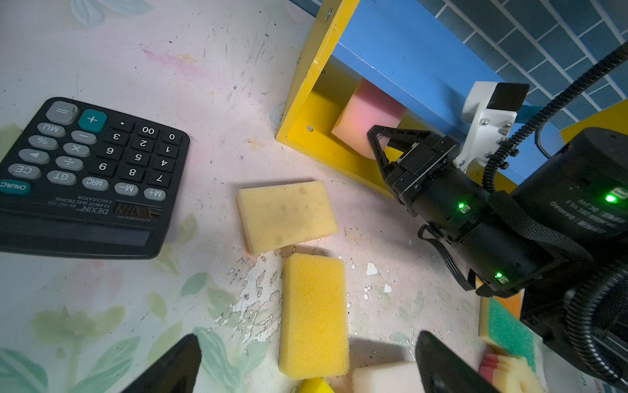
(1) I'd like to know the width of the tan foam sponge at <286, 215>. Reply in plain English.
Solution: A gripper closing on the tan foam sponge at <286, 215> needs an opening of about 6.8 cm.
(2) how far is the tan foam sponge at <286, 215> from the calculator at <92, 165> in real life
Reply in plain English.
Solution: The calculator at <92, 165> and the tan foam sponge at <286, 215> sit about 18.0 cm from each other.
